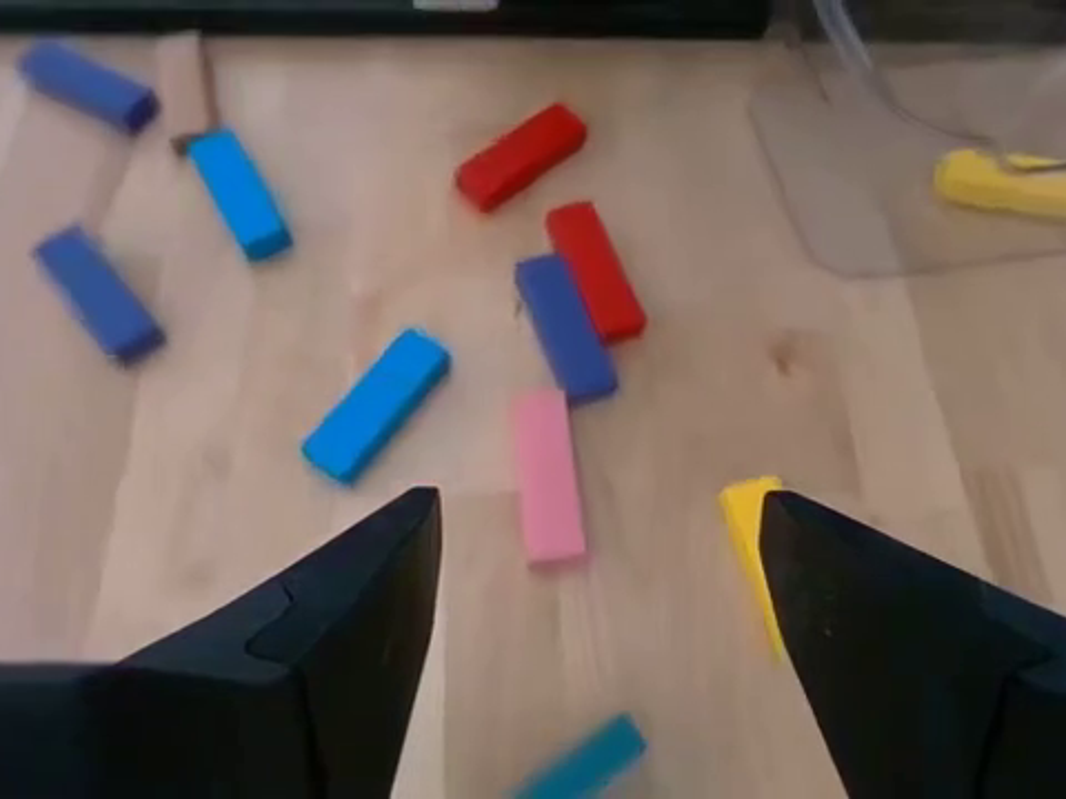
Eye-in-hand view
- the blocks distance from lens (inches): 12.3
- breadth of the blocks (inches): 1.1
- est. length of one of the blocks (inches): 3.1
